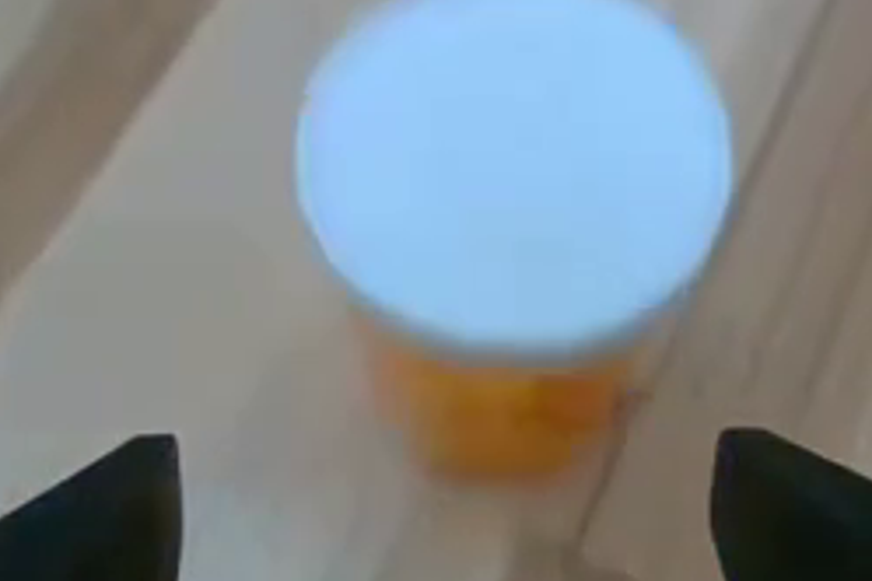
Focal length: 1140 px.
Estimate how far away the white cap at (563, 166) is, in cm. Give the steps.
Actual span: about 4.6 cm
Edges: (299, 166), (730, 166)
Apparent span = 730 - 299 = 431 px
Depth = focal length * actual span / apparent span = 1140 * 4.6 / 431 = 12.2 cm
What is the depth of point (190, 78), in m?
0.211
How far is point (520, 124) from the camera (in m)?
0.123
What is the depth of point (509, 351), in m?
0.114
